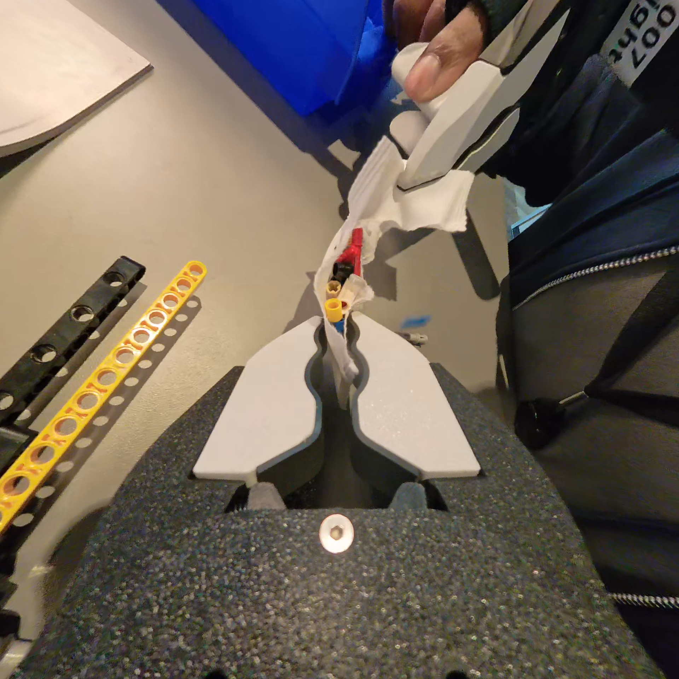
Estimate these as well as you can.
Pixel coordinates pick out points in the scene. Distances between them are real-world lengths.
Could you work out the distance between the point at [94, 196] and the point at [40, 514]?
approx. 12.3 cm
Which is at a greater distance from the camera, the point at [40, 514] or the point at [600, 323]?
the point at [600, 323]
Estimate the distance between the camera and the point at [491, 633].
approx. 3.9 cm
please estimate depth for the point at [670, 155]
approx. 18.9 cm
The point at [670, 155] is how far from the point at [491, 633]?
approx. 29.6 cm
In this picture, how far from the camera is the point at [78, 560]?
approx. 9.2 cm
